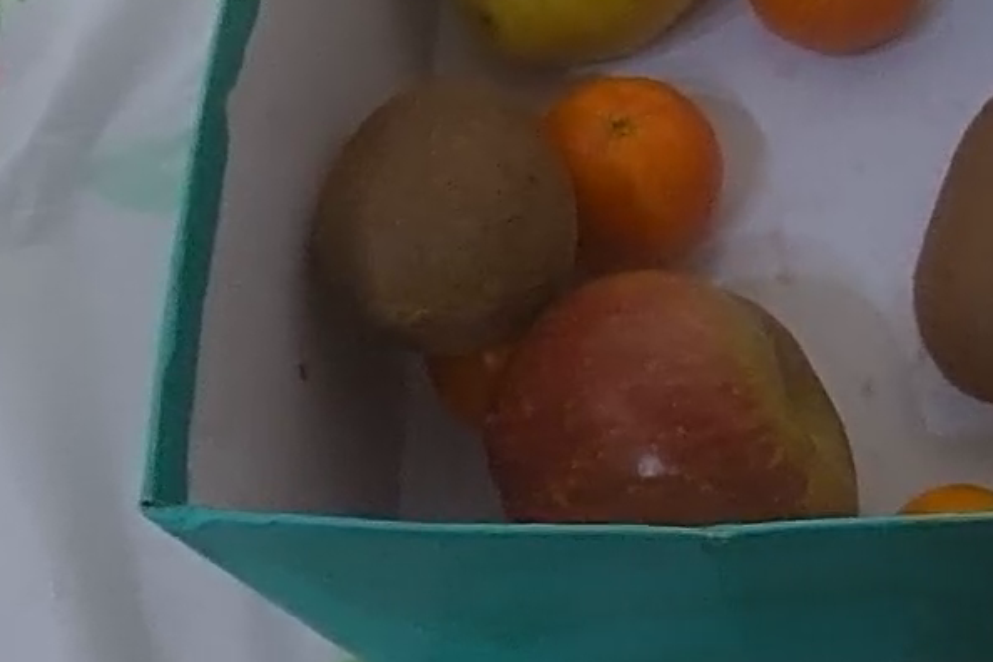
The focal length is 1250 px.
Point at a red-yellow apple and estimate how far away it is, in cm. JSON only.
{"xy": [652, 397], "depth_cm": 19.9}
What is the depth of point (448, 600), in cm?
18.8
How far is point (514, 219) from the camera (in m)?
0.22
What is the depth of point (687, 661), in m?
0.22
